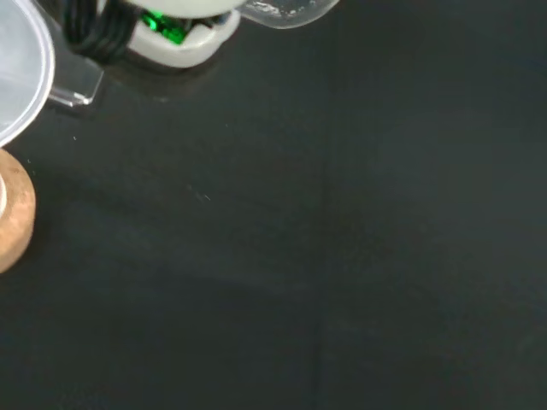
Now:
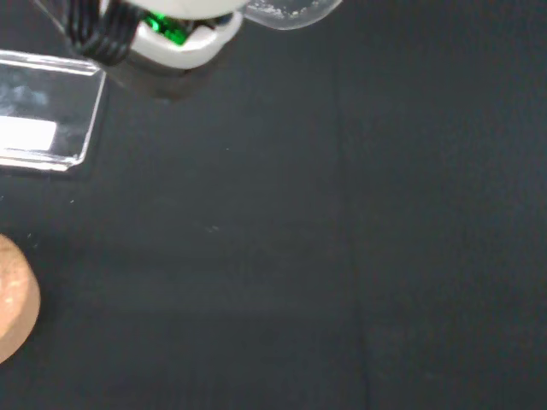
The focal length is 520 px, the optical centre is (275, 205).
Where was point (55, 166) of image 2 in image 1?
[61, 98]
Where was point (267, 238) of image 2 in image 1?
[251, 214]
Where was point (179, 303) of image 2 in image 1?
[164, 256]
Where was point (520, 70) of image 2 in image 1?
[480, 116]
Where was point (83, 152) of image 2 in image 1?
[91, 93]
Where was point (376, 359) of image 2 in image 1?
[327, 338]
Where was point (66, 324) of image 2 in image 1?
[56, 254]
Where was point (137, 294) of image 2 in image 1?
[126, 240]
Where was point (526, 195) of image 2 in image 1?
[467, 224]
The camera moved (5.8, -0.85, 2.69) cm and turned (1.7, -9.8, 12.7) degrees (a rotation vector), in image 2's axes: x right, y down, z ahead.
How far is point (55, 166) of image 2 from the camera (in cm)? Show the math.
In image 1: (61, 98)
Lens distortion: small
Corrected for the turn = (61, 98) rotated by (-1.7, 9.8, -12.7) degrees = (144, 156)
Parallax in x = 144 - 55 = 89 px
Pixels from centre = 144 - 275 = -131 px
Depth = (focal length * move right - pixels from centre * move ahead) / parallax = (520 * 5.8 - (-131) * 2.69) / 89 = (3016 - (-352.39)) / 89 = 3368.39 / 89 = 37.8 cm
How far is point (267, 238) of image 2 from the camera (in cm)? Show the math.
In image 1: (251, 214)
Lens distortion: small
Corrected for the turn = (251, 214) rotated by (-1.7, 9.8, -12.7) degrees = (344, 225)
Parallax in x = 344 - 267 = 77 px
Pixels from centre = 344 - 275 = 69 px
Depth = (focal length * move right - pixels from centre * move ahead) / parallax = (520 * 5.8 - 69 * 2.69) / 77 = (3016 - 185.61) / 77 = 2830.39 / 77 = 36.8 cm
